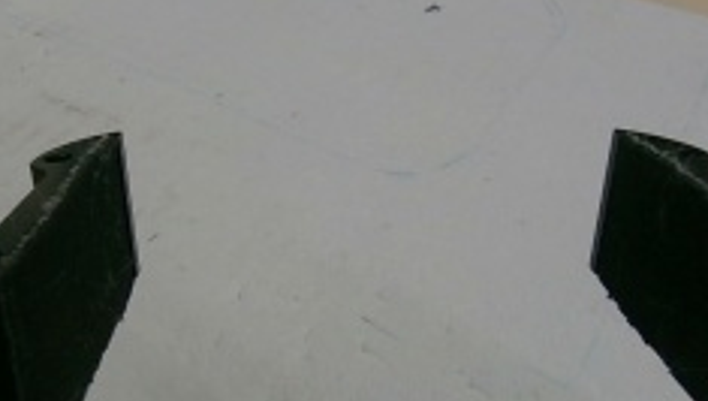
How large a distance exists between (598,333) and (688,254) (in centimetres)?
12.8

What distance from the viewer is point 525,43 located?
33.3cm

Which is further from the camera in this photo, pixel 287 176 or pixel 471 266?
pixel 287 176

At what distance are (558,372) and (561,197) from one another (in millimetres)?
78

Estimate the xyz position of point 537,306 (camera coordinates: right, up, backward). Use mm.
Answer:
(60, -35, -218)

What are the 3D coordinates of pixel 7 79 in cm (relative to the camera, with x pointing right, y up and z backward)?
(-16.6, 5.8, -30.3)

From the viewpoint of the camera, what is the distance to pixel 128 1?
0.359 metres

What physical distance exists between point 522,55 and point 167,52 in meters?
0.175

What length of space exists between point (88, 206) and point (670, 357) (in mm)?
86

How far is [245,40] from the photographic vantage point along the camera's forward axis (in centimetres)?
33.1

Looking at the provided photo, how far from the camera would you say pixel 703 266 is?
0.089 meters

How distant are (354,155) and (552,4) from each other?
6.55 inches

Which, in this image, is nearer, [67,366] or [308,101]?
[67,366]

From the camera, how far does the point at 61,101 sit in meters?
0.293

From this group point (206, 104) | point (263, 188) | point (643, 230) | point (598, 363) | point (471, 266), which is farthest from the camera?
point (206, 104)

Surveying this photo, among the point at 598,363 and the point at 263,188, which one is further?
the point at 263,188

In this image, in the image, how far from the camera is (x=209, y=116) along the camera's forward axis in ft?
0.939

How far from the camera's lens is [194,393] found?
191 millimetres

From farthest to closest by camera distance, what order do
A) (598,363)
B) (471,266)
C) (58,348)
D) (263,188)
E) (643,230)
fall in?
(263,188) > (471,266) > (598,363) > (643,230) > (58,348)

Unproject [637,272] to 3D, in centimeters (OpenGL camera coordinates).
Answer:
(4.3, -1.1, -10.3)

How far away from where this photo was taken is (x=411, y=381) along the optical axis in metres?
0.196

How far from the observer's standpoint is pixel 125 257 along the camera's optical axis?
10.7 centimetres

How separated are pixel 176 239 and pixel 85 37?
158 millimetres
